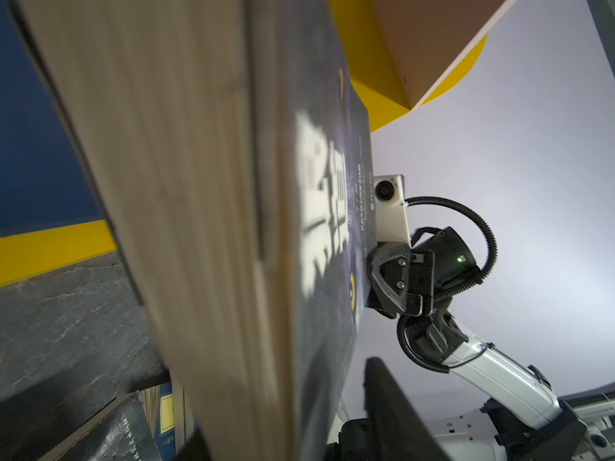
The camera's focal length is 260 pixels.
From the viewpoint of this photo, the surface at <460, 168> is 66.8 centimetres away.
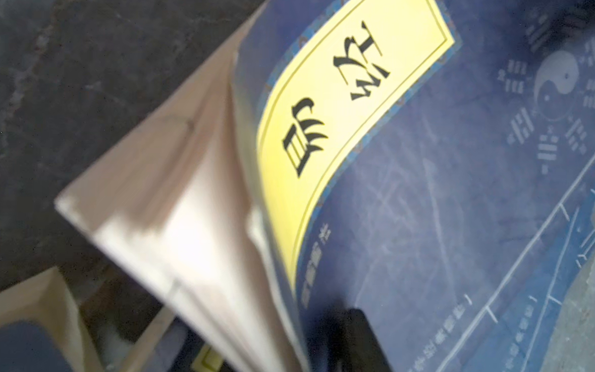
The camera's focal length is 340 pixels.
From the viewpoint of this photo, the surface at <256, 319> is 7.0 centimetres away.
